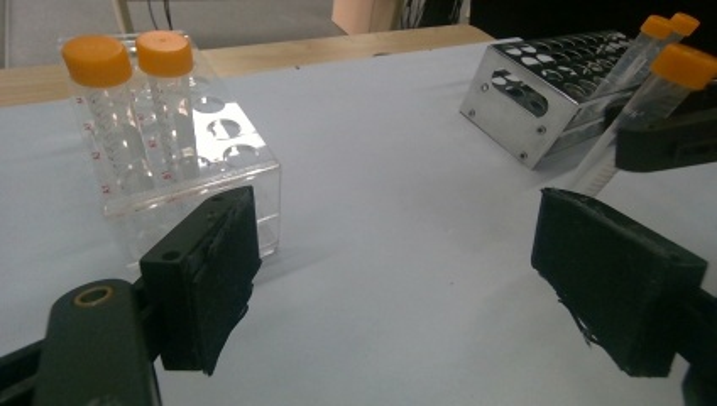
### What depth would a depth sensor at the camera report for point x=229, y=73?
16.0 inches

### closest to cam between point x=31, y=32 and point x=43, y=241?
point x=43, y=241

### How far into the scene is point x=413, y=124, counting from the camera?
14.3 inches

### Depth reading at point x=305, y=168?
11.5 inches

